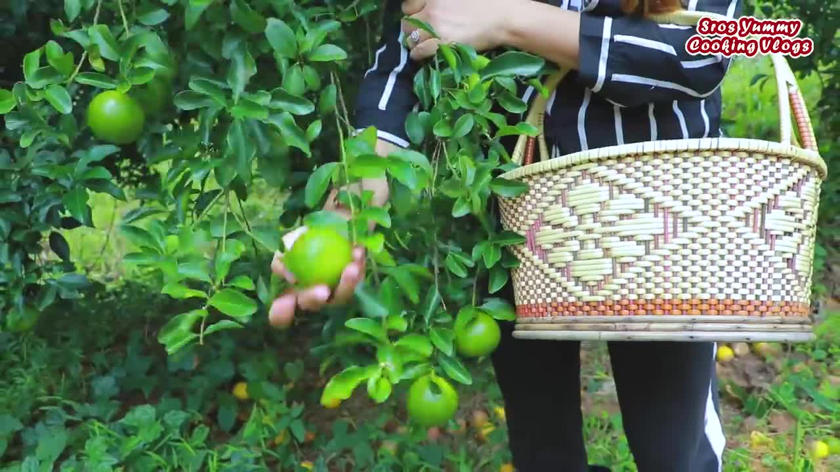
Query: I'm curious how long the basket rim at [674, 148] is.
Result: I'd say 1.2 ft.
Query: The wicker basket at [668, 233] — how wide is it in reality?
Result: Something like 1.2 ft.
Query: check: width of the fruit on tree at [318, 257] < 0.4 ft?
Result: Yes
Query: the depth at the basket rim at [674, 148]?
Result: Depth: 4.1 ft.
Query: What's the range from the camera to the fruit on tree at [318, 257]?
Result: That's 3.8 ft.
